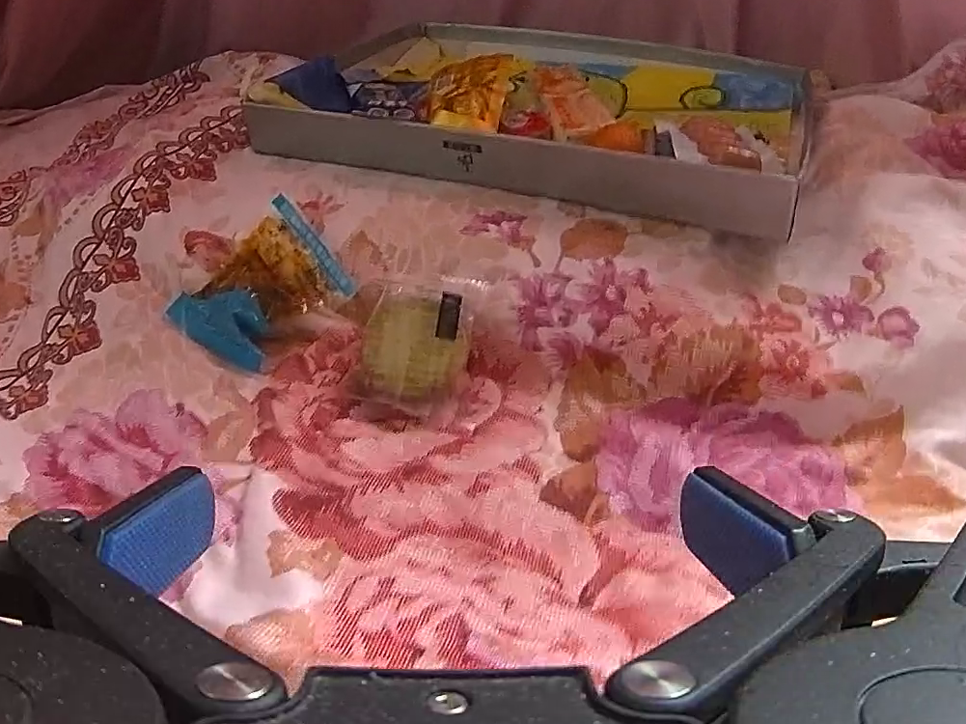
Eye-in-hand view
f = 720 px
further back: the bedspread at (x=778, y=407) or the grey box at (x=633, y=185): grey box
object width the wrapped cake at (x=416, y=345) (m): 0.049
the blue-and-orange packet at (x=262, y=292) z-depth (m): 0.364
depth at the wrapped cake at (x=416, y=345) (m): 0.328
